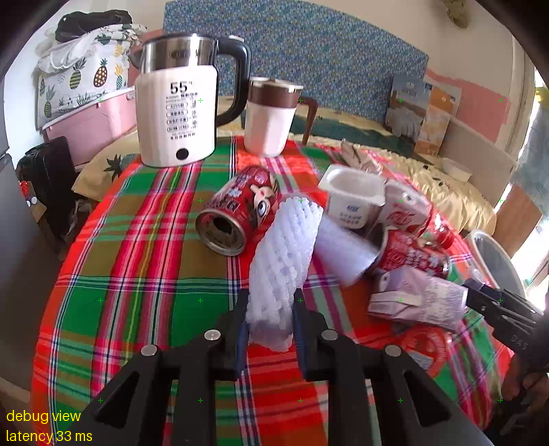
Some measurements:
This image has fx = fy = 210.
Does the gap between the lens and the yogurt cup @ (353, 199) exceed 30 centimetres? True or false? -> false
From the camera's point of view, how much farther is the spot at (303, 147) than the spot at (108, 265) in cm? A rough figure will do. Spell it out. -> twenty-five centimetres
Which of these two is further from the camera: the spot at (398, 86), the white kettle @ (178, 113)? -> the spot at (398, 86)
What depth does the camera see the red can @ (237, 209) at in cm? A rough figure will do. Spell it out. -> sixteen centimetres
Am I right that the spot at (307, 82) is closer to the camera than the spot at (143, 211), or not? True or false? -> false
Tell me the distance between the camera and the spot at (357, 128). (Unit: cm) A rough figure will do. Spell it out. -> one hundred nine centimetres
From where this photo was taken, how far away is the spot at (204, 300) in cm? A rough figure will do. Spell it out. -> fifteen centimetres
